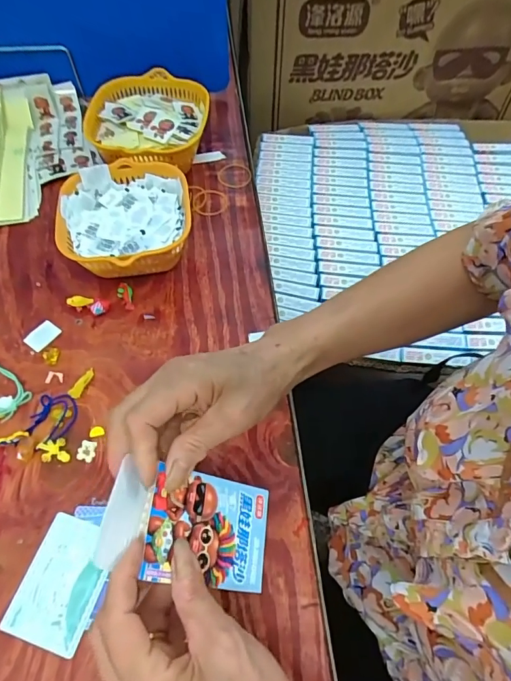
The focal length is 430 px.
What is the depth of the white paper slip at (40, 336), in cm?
44.8
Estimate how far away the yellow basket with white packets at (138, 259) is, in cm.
48.1
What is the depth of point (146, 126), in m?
0.52
